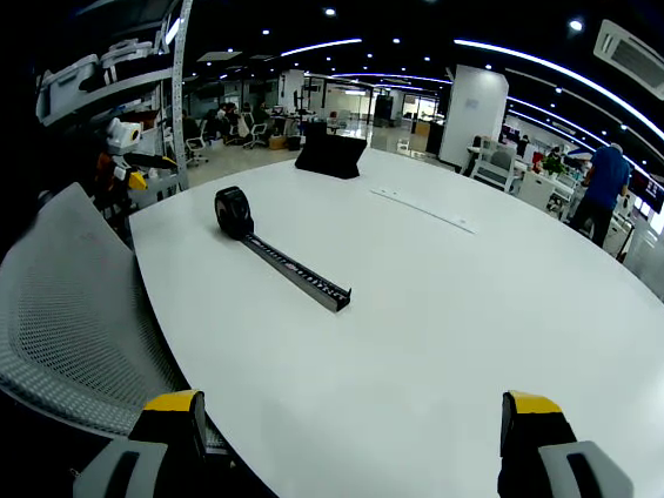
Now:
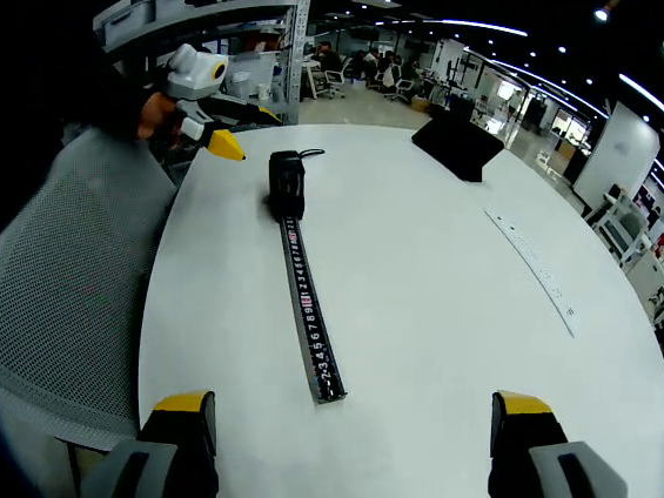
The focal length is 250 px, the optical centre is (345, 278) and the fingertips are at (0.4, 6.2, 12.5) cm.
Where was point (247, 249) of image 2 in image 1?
[226, 261]
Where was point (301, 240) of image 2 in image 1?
[263, 241]
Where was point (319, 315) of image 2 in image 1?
[304, 269]
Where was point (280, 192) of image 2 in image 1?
[234, 215]
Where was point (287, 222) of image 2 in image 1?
[247, 237]
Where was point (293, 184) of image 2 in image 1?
[242, 208]
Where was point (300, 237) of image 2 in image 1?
[261, 241]
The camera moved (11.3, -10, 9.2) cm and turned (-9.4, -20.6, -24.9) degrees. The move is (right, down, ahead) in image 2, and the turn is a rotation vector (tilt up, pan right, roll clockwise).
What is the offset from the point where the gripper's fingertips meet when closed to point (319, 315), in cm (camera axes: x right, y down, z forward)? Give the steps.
In image 1: (304, 269)
Lens distortion: small
Without the rotation = (304, 269) rotated by (9.4, 20.6, 24.9) degrees = (409, 231)
Disparity in x = 409 − 319 = 90 px
Pixels from centre = 409 − 345 = 64 px
Depth = (focal length × move right − pixels from centre × move ahead) / disparity = (250 × 11.3 − 64 × 9.2) / 90 = (2825 − 588.8) / 90 = 2236.2 / 90 = 24.8 cm
Right of the camera = (x − centre x) × depth / focal length = (319 − 345) × 24.8 / 250 = -2.6 cm
Down from the camera = (y − centre y) × depth / focal length = (315 − 278) × 24.8 / 250 = 3.7 cm
Offset = (right, down, depth) − fingertips = (-2.6, 3.7, 24.8) − (0.4, 6.2, 12.5) = (-3.0, -2.5, 12.3) cm
Would the fingertips close on that exact spot? no
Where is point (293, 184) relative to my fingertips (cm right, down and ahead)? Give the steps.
In image 1: (242, 208)
Lens distortion: small
Without the rotation = (242, 208) rotated by (9.4, 20.6, 24.9) degrees = (379, 148)
Disparity in x = 379 − 293 = 86 px
Pixels from centre = 379 − 345 = 34 px
Depth = (focal length × move right − pixels from centre × move ahead) / disparity = (250 × 11.3 − 34 × 9.2) / 86 = (2825 − 312.8) / 86 = 2512.2 / 86 = 29.2 cm
Right of the camera ≈ -6.5 cm
Down from the camera ≈ -11.7 cm
Offset = (right, down, depth) − fingertips = (-6.5, -11.7, 29.2) − (0.4, 6.2, 12.5) = (-6.9, -17.9, 16.7) cm
Would the fingertips close on that exact spot? no
